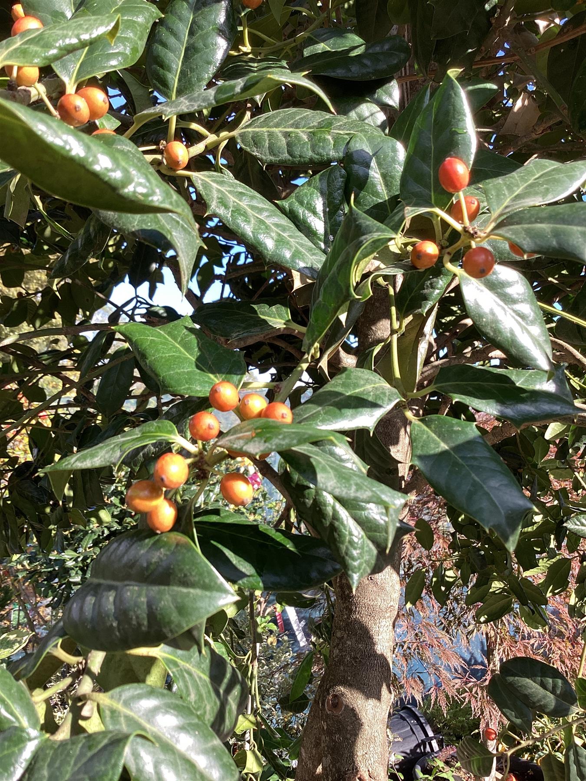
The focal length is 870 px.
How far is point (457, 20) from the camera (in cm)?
43.7
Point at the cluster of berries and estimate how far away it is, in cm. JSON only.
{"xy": [180, 466], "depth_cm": 26.9}
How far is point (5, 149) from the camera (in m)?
0.230
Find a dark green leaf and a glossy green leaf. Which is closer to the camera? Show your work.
Dark green leaf: pixel (144, 592), depth ~ 25.9 cm
Glossy green leaf: pixel (230, 93), depth ~ 30.8 cm
Compare the depths: 25.9 < 30.8
Answer: dark green leaf
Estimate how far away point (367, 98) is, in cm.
43.7
